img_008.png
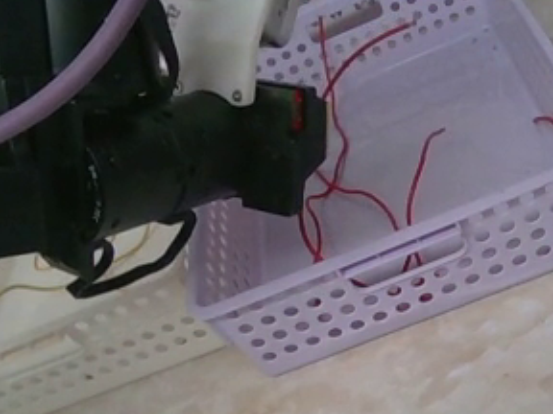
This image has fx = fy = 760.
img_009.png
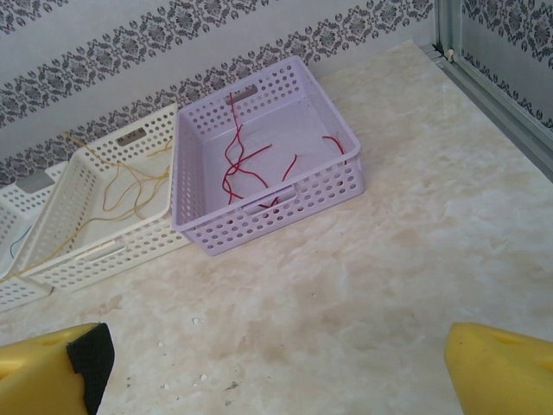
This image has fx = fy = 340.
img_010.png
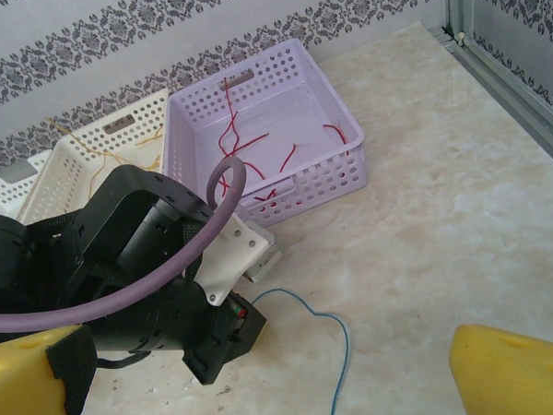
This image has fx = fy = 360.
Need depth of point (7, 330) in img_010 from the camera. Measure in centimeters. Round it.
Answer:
15 cm.
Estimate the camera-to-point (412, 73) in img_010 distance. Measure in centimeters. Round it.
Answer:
58 cm.
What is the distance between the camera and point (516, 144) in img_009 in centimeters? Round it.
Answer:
44 cm.
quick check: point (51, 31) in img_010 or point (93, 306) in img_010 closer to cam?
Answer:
Point (93, 306) in img_010.
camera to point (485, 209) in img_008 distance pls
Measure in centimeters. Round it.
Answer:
39 cm.
